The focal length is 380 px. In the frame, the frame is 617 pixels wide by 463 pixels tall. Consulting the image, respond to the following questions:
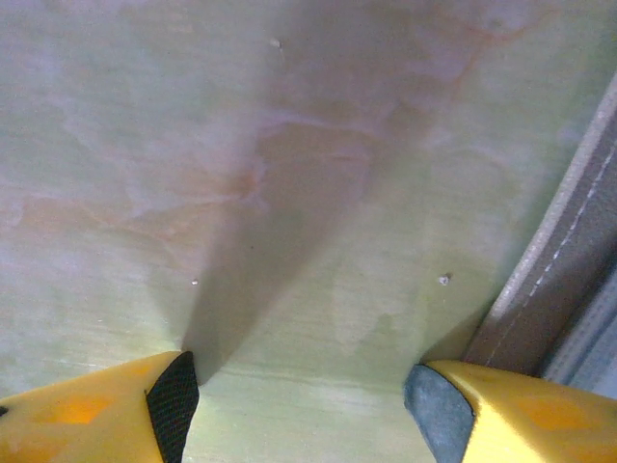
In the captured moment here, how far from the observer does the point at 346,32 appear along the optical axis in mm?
60

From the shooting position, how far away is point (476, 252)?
74mm

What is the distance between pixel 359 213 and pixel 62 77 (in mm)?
59

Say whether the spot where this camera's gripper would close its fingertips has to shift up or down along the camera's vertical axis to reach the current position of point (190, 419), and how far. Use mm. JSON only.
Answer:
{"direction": "down", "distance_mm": 17}

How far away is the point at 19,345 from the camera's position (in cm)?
9.4

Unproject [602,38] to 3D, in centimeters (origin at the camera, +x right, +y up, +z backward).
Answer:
(4.5, 3.0, -5.7)

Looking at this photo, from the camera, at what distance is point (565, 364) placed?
8.3 centimetres

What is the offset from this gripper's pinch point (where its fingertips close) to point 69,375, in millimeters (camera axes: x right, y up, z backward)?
(-63, -8, -2)

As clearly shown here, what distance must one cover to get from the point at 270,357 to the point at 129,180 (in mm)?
50

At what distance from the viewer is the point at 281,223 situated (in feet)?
0.24

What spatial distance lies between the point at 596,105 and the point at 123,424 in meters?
0.09

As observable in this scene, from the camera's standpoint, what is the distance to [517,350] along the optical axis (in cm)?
8.3

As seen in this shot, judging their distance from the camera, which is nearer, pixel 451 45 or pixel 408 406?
pixel 451 45

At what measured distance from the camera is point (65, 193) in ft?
0.25

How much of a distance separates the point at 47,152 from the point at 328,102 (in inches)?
2.15

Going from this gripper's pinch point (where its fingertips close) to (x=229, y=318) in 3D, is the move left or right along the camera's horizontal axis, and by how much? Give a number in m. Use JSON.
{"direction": "left", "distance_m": 0.019}

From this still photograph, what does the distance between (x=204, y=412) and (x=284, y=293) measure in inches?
1.73

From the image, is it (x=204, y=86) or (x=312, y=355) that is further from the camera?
(x=312, y=355)

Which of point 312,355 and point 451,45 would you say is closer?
point 451,45

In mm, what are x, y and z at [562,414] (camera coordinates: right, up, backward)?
(43, -31, -63)

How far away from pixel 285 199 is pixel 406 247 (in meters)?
0.03

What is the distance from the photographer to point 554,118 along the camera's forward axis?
2.47 inches

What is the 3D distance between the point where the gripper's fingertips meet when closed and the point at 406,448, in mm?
36

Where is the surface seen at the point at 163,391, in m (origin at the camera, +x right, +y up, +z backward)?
(-0.030, -0.033, -0.077)

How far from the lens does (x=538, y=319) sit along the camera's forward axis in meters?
0.08
